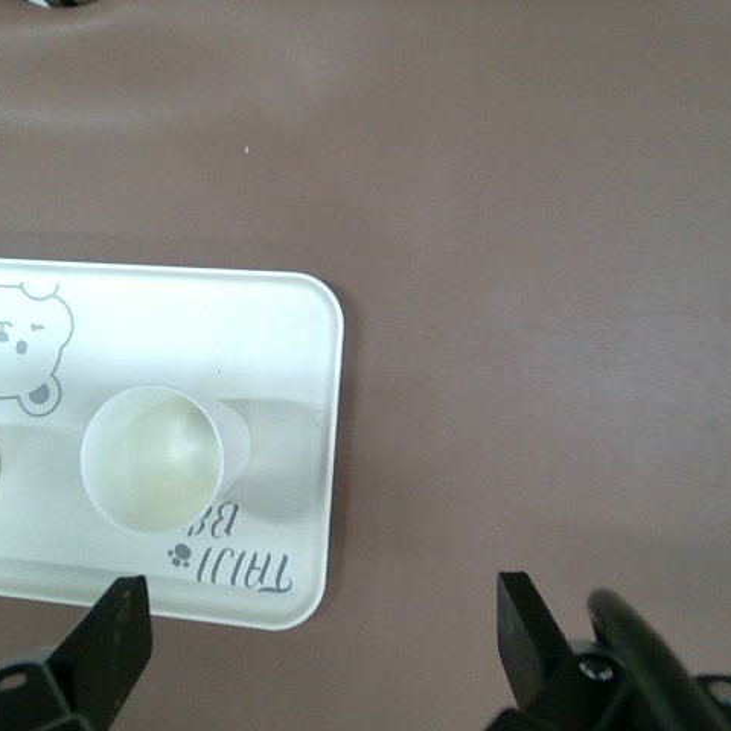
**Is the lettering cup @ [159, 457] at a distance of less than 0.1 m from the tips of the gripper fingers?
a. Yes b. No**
b. No

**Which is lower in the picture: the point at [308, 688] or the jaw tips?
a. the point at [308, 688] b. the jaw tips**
a. the point at [308, 688]

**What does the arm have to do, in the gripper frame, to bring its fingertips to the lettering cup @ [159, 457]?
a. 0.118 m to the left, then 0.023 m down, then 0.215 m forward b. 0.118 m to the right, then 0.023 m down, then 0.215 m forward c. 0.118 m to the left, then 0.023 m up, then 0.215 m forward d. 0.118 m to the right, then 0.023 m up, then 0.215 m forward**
a. 0.118 m to the left, then 0.023 m down, then 0.215 m forward

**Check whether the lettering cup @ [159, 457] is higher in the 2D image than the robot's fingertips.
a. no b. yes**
b. yes

